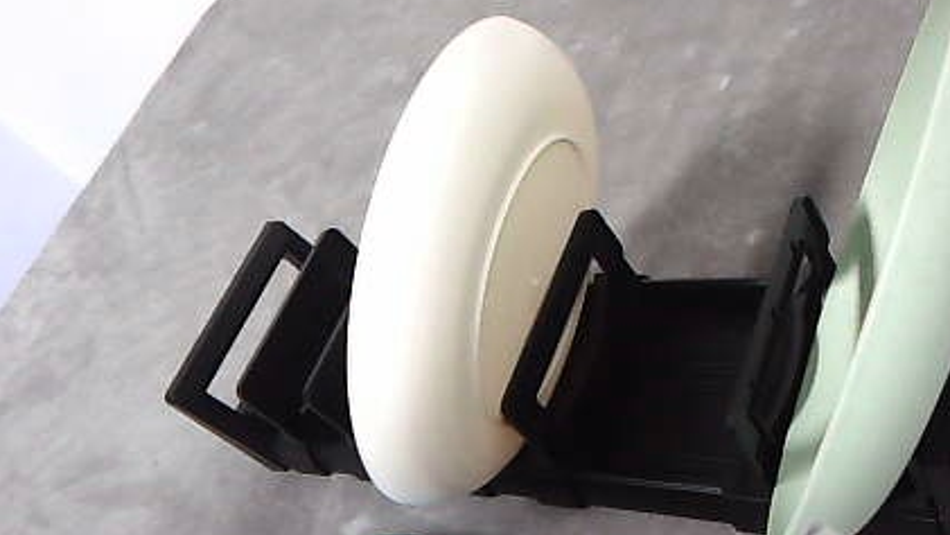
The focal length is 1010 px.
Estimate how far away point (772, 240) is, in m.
0.487
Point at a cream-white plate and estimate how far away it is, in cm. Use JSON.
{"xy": [472, 283], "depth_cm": 34.9}
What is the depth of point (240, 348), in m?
0.671
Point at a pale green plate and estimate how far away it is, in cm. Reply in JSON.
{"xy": [912, 251], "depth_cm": 23.8}
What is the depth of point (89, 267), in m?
0.840
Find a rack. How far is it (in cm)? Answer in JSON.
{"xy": [664, 396], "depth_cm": 46.2}
